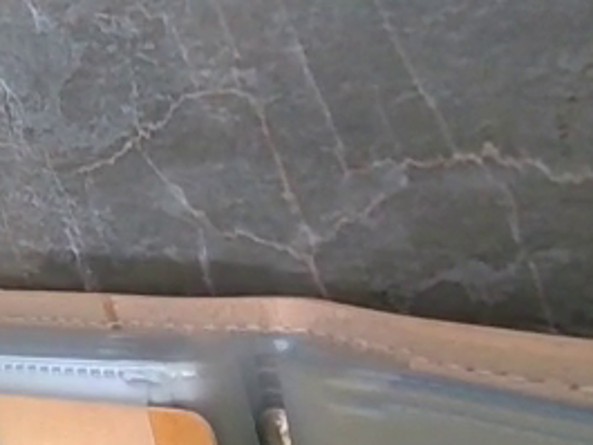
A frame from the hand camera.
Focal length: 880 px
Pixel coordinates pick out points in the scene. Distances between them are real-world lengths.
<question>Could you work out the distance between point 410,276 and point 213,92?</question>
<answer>28 mm</answer>
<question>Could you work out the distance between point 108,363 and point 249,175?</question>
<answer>27 mm</answer>
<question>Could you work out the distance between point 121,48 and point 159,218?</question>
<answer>19 mm</answer>
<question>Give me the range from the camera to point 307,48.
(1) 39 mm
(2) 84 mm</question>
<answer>2</answer>
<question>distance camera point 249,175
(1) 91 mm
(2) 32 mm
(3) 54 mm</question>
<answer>1</answer>
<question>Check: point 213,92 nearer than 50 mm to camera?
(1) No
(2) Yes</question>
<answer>1</answer>
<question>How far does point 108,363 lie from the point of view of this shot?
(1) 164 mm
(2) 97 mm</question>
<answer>2</answer>
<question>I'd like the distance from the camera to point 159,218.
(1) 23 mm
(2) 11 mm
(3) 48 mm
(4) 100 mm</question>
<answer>4</answer>
